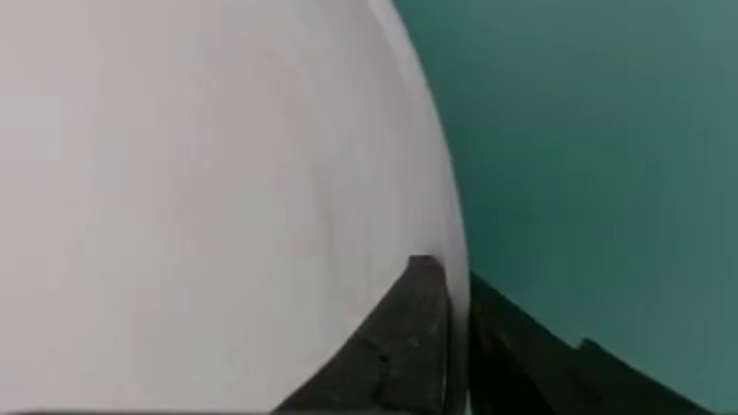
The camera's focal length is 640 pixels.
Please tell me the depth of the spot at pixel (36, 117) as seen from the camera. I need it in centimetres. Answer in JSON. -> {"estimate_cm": 14.1}
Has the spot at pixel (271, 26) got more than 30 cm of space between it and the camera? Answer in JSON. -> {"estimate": false}
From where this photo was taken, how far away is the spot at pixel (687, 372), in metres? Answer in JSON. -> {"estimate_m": 0.105}
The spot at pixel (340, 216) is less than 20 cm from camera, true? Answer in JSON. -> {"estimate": true}
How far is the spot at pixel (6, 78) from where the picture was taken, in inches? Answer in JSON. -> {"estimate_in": 5.6}
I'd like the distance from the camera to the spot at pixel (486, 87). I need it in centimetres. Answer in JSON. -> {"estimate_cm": 11.0}
